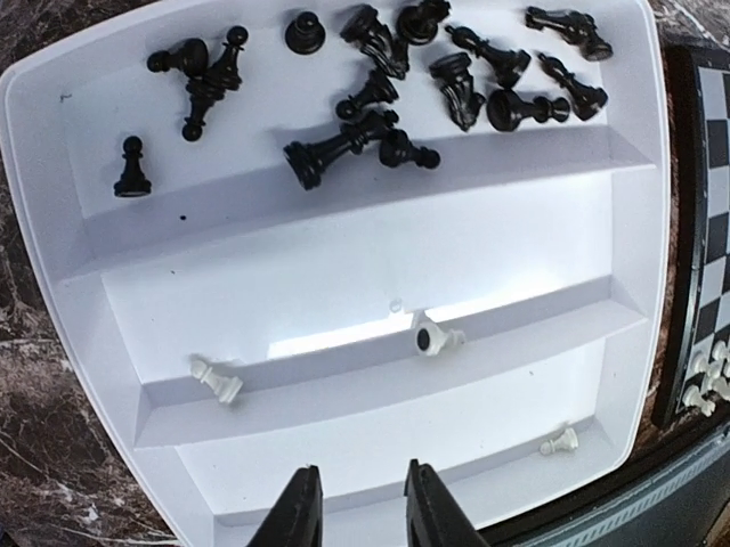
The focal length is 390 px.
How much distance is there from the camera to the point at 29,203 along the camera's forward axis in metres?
0.104

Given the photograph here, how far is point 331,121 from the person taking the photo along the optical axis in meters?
0.147

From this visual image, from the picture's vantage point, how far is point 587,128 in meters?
0.163

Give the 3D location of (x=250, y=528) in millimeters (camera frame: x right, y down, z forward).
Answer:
(-64, 154, 198)

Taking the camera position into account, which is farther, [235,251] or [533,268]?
[533,268]

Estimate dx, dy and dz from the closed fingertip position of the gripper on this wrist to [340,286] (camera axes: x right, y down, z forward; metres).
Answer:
(-0.009, -0.049, 0.076)

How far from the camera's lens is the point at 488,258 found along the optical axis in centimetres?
17.4

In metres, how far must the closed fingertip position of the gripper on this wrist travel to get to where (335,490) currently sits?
0.134

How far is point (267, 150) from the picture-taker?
0.481 feet

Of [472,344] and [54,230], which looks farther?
[472,344]

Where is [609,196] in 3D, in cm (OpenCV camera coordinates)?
(13.6, -4.2, 17.6)

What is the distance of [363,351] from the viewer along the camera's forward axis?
17.9 centimetres

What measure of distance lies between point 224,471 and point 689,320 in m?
0.314

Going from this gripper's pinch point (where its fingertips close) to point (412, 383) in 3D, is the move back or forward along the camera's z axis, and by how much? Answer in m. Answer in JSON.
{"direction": "forward", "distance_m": 0.073}

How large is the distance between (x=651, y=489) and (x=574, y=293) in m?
0.304

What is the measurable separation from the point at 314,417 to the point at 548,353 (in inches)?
4.32

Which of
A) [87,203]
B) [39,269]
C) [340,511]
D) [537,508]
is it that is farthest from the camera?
[537,508]

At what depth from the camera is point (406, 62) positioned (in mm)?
138

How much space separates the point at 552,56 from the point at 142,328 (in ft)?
0.742

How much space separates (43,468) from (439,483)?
0.260m

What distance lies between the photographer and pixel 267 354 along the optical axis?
0.172 metres

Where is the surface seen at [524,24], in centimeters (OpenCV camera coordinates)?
(7.7, -11.4, 14.2)

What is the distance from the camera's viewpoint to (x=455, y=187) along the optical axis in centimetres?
14.9

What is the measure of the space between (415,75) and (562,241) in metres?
0.108

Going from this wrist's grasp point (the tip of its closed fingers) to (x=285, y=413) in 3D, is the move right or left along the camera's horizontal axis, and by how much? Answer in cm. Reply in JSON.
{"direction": "left", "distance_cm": 3.2}

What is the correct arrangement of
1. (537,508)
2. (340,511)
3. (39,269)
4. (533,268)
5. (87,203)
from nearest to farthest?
1. (39,269)
2. (87,203)
3. (533,268)
4. (340,511)
5. (537,508)

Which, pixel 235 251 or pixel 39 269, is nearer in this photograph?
pixel 39 269
